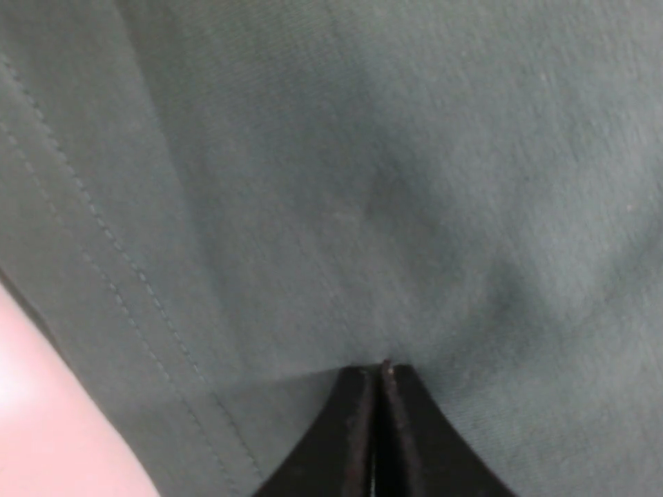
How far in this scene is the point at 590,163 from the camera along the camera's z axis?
9.6 cm

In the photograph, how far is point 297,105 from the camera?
0.10 m

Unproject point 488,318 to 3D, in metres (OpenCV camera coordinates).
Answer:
(0.027, 0.012, 0.105)

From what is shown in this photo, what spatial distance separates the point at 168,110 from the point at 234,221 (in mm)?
20

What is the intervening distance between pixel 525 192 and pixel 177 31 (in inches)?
2.28

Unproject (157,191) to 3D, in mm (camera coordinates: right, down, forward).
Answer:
(-28, -9, 104)

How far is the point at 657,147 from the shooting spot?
0.311ft

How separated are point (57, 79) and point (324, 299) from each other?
0.05 meters

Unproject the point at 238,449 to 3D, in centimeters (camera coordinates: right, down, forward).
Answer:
(-1.8, 3.8, 12.0)

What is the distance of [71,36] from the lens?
3.73 inches

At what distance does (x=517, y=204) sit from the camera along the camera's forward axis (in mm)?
98

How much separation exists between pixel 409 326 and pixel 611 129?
45mm

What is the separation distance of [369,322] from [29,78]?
6.6 cm

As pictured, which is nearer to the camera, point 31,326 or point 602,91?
point 602,91

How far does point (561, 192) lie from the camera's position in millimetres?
97

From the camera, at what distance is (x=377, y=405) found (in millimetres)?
102

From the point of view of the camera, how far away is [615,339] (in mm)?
105

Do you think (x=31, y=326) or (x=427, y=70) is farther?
(x=31, y=326)

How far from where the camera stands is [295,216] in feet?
0.34

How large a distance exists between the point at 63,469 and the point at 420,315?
7.8 centimetres
